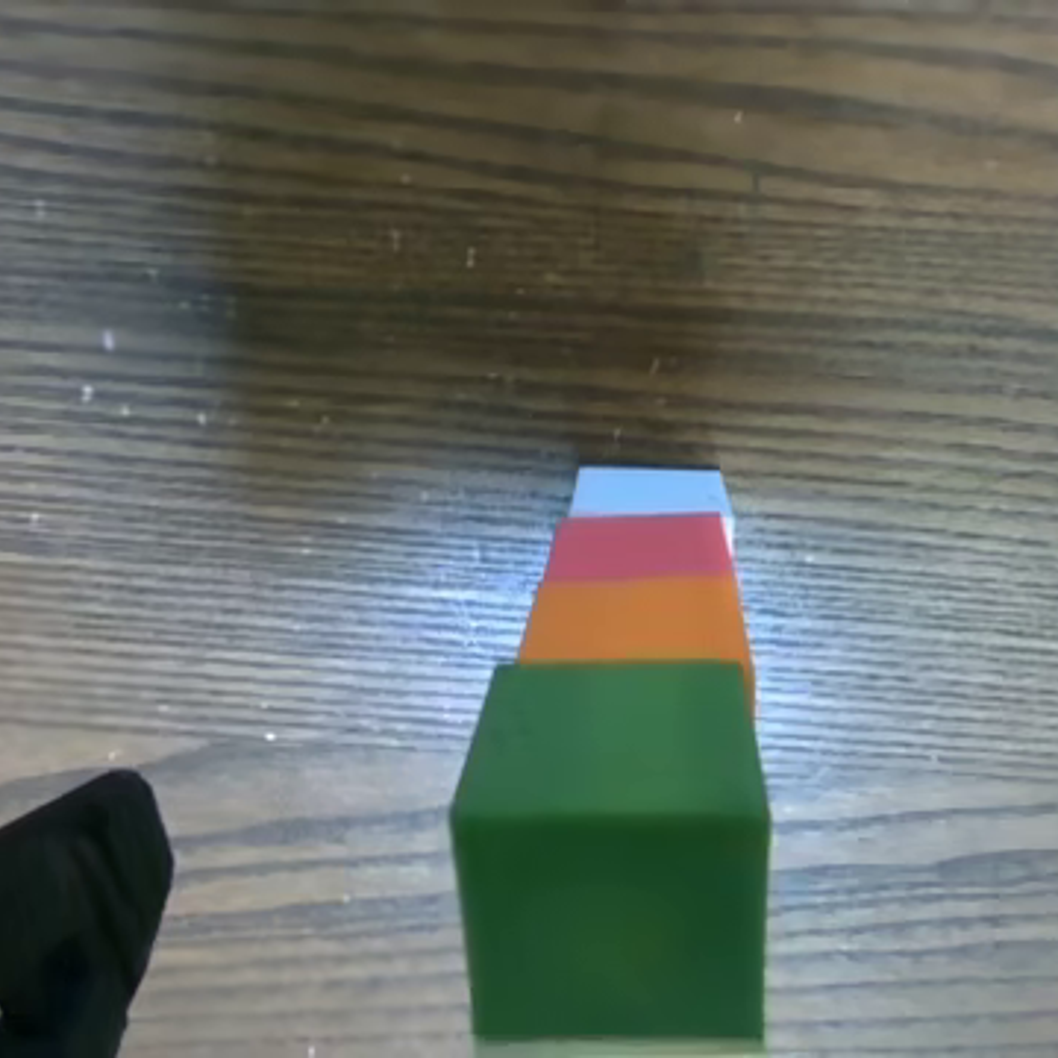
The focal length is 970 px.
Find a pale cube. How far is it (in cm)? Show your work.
Position in the image: (653, 489)
Endpoints: (576, 481), (730, 507)
Size in pixels = sqrt((730 - 576)^2 + (507 - 481)^2) = 156 px
Physical size: about 2.7 cm
Distance = focal length * physical size / size in pixels = 970 * 2.7 / 156 = 16.8 cm
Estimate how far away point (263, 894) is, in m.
0.207
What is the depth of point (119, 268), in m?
0.164
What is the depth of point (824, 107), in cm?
15.4
